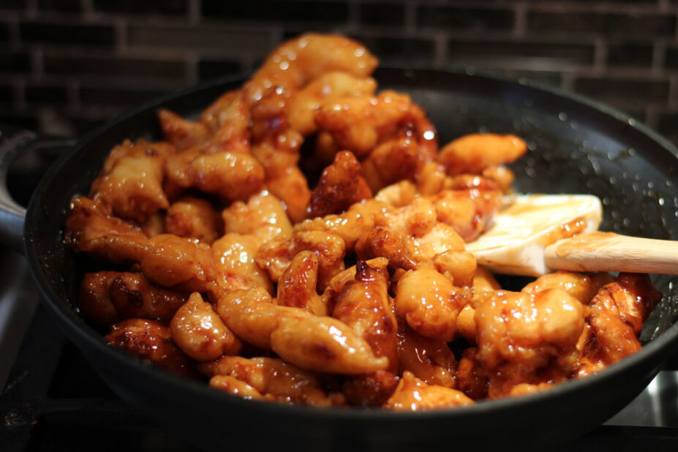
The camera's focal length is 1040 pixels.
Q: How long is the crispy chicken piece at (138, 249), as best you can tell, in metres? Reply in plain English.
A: Best guess, 0.063 metres.
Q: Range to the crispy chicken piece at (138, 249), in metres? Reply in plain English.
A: 0.416 metres from the camera.
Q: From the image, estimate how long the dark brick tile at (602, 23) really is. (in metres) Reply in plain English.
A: I'd say 0.092 metres.
